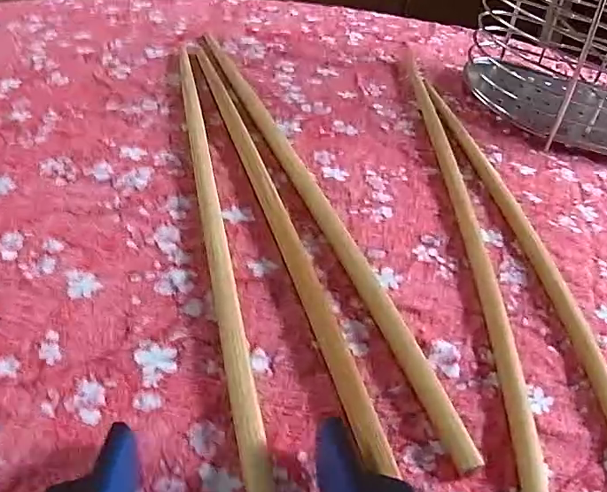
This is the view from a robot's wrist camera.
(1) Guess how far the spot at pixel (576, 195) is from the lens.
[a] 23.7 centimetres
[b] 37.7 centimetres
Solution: a
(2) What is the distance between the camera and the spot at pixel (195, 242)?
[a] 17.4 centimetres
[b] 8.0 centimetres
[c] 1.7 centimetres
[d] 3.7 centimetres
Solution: a
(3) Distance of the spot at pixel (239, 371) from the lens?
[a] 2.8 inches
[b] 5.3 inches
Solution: b
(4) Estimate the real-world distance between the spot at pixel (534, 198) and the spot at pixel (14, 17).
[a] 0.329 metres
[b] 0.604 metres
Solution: a
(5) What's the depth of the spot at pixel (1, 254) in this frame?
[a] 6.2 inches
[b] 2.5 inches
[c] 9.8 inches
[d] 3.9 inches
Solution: a
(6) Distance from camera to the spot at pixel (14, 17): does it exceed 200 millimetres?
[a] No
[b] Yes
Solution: b
